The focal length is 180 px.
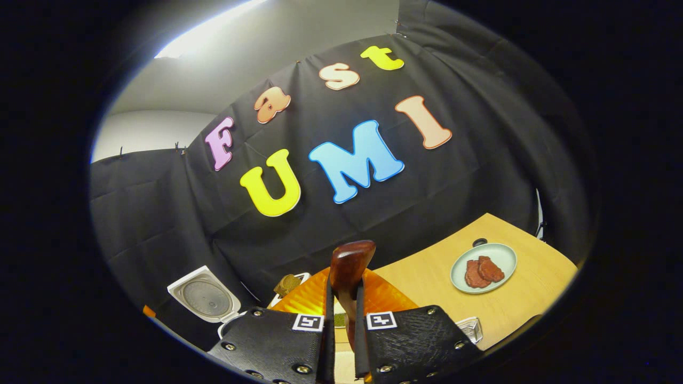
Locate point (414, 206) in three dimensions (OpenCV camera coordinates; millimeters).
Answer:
(315, 55, 714)

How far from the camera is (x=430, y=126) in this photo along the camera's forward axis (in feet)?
2.182

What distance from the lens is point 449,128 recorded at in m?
0.643

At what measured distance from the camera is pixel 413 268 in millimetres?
561

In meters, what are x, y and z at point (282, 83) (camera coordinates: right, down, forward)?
(-0.365, -0.767, 0.783)

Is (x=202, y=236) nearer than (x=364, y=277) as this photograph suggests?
No

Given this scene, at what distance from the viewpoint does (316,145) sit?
77.3 centimetres

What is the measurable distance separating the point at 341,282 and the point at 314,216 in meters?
0.719

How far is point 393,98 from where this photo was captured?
68.9 centimetres

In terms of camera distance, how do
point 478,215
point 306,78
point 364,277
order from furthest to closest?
point 306,78 → point 478,215 → point 364,277

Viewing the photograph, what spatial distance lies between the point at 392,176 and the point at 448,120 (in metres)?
0.435

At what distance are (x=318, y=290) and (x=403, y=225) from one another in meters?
0.702

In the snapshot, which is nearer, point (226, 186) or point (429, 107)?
point (429, 107)

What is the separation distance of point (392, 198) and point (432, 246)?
29.6cm

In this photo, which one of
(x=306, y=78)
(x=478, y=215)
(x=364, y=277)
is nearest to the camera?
(x=364, y=277)

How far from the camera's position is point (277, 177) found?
0.811m

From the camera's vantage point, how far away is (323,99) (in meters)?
0.752

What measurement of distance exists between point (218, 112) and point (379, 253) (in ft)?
9.944

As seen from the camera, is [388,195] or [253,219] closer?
[388,195]

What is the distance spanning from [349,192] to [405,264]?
427 millimetres

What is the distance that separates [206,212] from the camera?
0.834m

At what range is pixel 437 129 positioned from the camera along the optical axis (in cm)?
65.9

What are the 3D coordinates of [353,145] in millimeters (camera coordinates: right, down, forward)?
(47, -254, 744)
